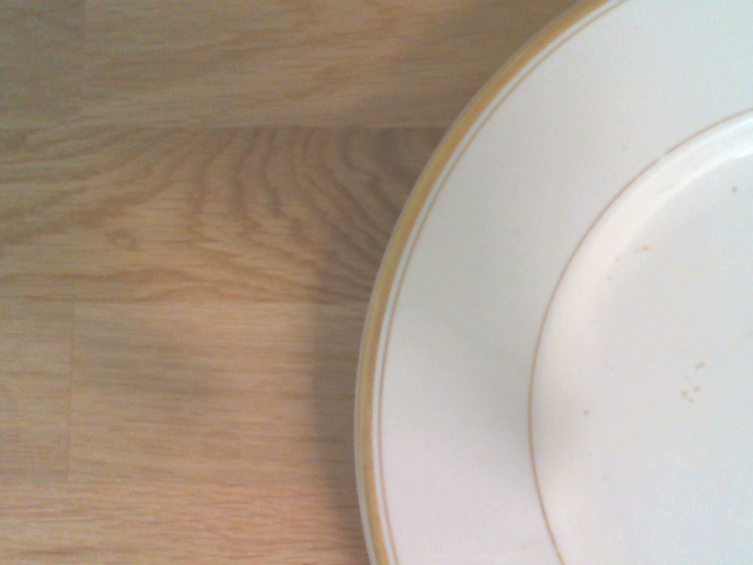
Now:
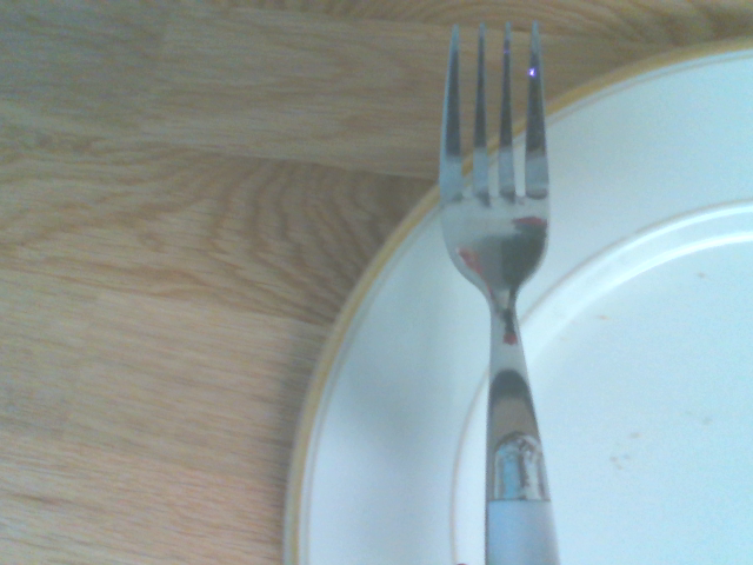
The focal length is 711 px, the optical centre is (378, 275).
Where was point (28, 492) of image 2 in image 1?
[41, 546]
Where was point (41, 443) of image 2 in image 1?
[44, 490]
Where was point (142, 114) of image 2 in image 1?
[80, 96]
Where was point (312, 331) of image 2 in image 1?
[331, 311]
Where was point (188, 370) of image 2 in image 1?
[199, 378]
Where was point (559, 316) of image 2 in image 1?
[601, 251]
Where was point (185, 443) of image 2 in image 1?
[212, 457]
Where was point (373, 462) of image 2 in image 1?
[439, 441]
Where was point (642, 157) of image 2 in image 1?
[668, 69]
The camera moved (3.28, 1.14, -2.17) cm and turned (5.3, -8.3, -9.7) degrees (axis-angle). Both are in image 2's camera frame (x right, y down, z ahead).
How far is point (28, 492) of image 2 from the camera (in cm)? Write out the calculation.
In image 1: (41, 546)
Lens distortion: small
Corrected for the turn = (41, 546) rotated by (-5.3, 8.3, 9.7) degrees = (106, 553)
Shift in x = 106 - 28 = 78 px
Pixels from centre = 106 - 378 = -272 px
Depth = (focal length * move right - pixels from centre * move ahead) / shift = (711 * 3.28 - (-272) * (-2.17)) / 78 = (2332.08 - 590.24) / 78 = 1741.84 / 78 = 22.3 cm
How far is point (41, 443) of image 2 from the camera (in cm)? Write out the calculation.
In image 1: (44, 490)
Lens distortion: small
Corrected for the turn = (44, 490) rotated by (-5.3, 8.3, 9.7) degrees = (120, 499)
Shift in x = 120 - 41 = 79 px
Pixels from centre = 120 - 378 = -258 px
Depth = (focal length * move right - pixels from centre * move ahead) / shift = (711 * 3.28 - (-258) * (-2.17)) / 79 = (2332.08 - 559.86) / 79 = 1772.22 / 79 = 22.4 cm
